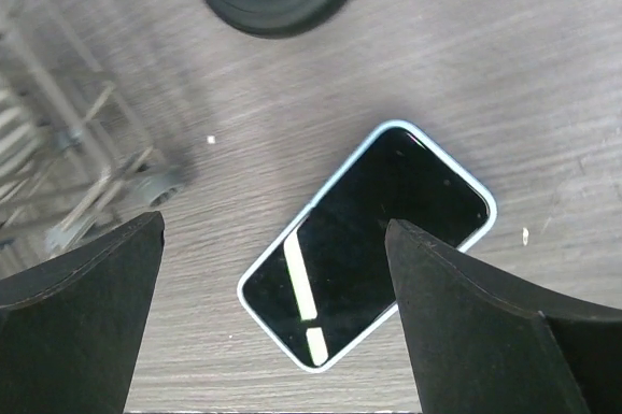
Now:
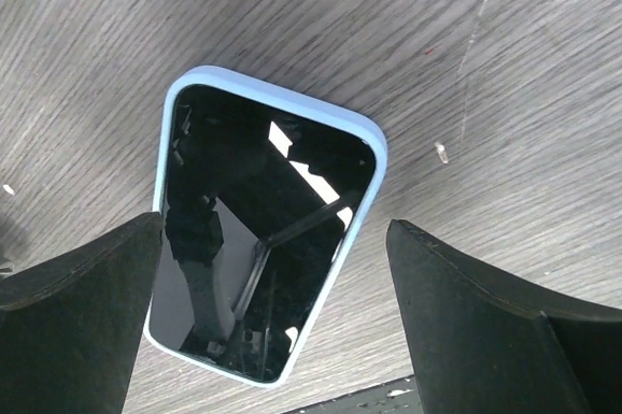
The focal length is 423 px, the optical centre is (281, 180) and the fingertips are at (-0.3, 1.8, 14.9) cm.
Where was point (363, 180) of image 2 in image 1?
[473, 228]
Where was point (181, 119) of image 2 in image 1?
[378, 143]
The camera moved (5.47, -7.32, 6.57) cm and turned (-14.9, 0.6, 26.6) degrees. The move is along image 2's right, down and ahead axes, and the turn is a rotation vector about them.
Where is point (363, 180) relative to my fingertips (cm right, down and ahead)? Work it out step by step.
Same point in image 1: (473, 228)
Lens distortion: small
Corrected for the turn = (473, 228) rotated by (14.9, -0.6, -26.6) degrees = (449, 28)
Parallax in y = 28 - 180 = -152 px
Pixels from centre = 28 - 180 = -152 px
Depth = (focal length * move down - pixels from centre * move ahead) / parallax = (423 * (-7.32) - (-152) * 6.57) / (-152) = (-3096.36 - (-998.64)) / (-152) = -2097.72 / (-152) = 13.8 cm
Right of the camera = (x - centre x) * depth / focal length = (363 - 281) * 13.8 / 423 = 2.7 cm
Down from the camera = (y - centre y) * depth / focal length = (180 - 180) * 13.8 / 423 = 0.0 cm
From the fingertips = (right, down, depth) - fingertips = (2.7, 0.0, 13.8) - (-0.3, 1.8, 14.9) = (3.0, -1.8, -1.1) cm
Is that point where the fingertips would close? no
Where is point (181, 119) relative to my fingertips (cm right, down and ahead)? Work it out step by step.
Same point in image 1: (378, 143)
Lens distortion: small
Corrected for the turn = (378, 143) rotated by (14.9, -0.6, -26.6) degrees = (325, -12)
Parallax in x = 325 - 181 = 144 px
Pixels from centre = 325 - 281 = 44 px
Depth = (focal length * move right - pixels from centre * move ahead) / parallax = (423 * 5.47 - 44 * 6.57) / 144 = (2313.81 - 289.08) / 144 = 2024.73 / 144 = 14.1 cm
Right of the camera = (x - centre x) * depth / focal length = (181 - 281) * 14.1 / 423 = -3.3 cm
Down from the camera = (y - centre y) * depth / focal length = (119 - 180) * 14.1 / 423 = -2.0 cm
From the fingertips = (right, down, depth) - fingertips = (-3.3, -2.0, 14.1) - (-0.3, 1.8, 14.9) = (-3.0, -3.8, -0.8) cm
Is that point where the fingertips would close? no
